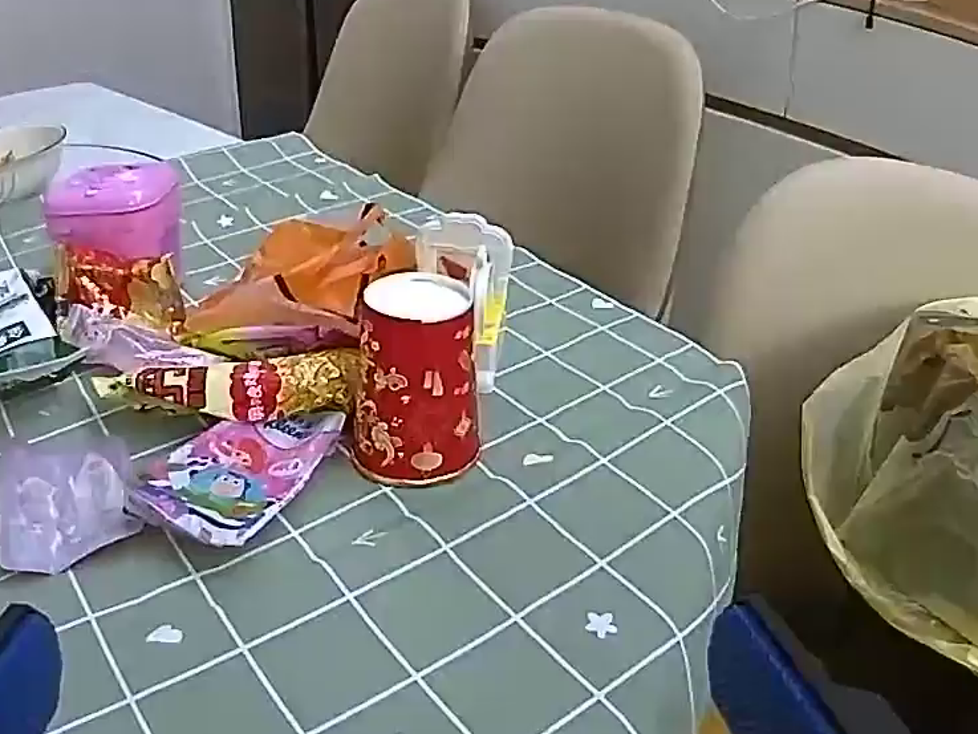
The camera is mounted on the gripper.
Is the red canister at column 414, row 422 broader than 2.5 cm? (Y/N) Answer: Y
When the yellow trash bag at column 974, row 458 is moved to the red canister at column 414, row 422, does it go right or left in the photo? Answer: Left
